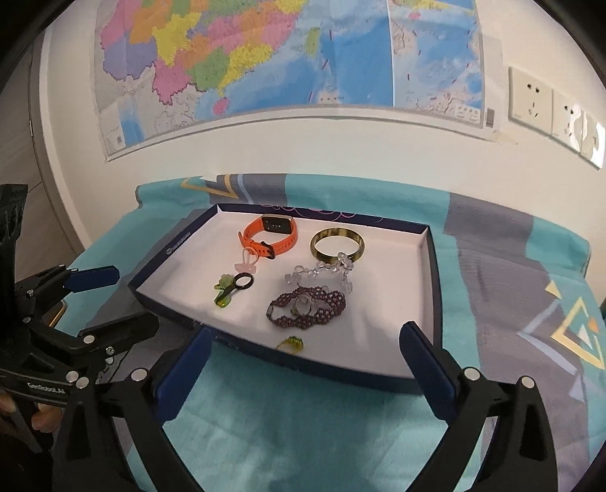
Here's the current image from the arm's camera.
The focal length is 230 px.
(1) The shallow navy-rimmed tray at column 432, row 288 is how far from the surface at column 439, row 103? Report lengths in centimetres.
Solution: 24.6 centimetres
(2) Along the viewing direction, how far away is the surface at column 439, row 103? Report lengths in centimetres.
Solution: 21.8 centimetres
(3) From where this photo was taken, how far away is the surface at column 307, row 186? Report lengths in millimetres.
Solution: 345 millimetres
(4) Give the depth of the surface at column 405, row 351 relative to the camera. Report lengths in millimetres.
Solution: 100 millimetres
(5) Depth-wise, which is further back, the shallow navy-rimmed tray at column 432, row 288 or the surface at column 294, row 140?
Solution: the surface at column 294, row 140
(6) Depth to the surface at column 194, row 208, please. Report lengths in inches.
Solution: 16.2 inches
